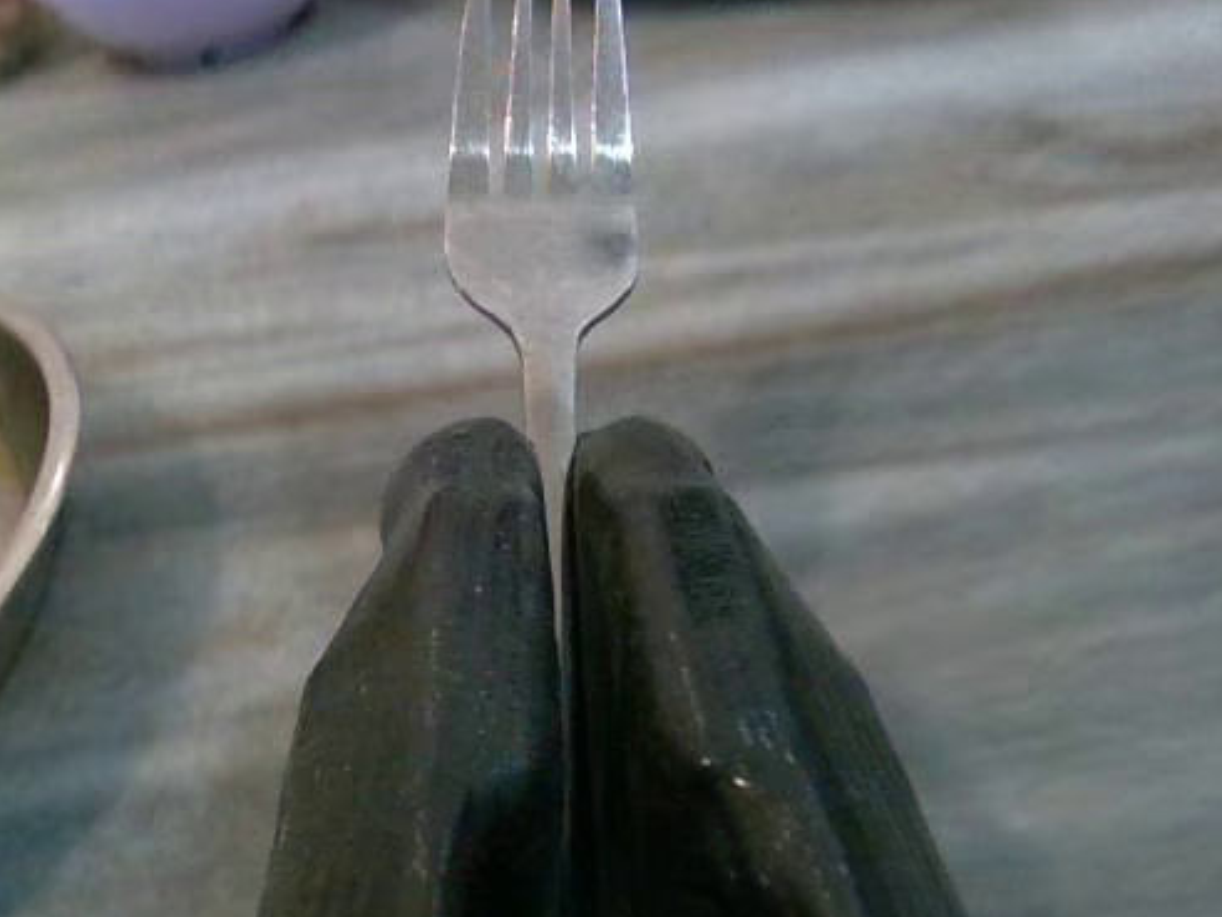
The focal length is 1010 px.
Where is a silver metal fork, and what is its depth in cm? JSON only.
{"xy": [540, 232], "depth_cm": 12.7}
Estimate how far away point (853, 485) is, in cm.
16.2
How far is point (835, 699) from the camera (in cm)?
6.2
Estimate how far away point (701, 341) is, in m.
0.20
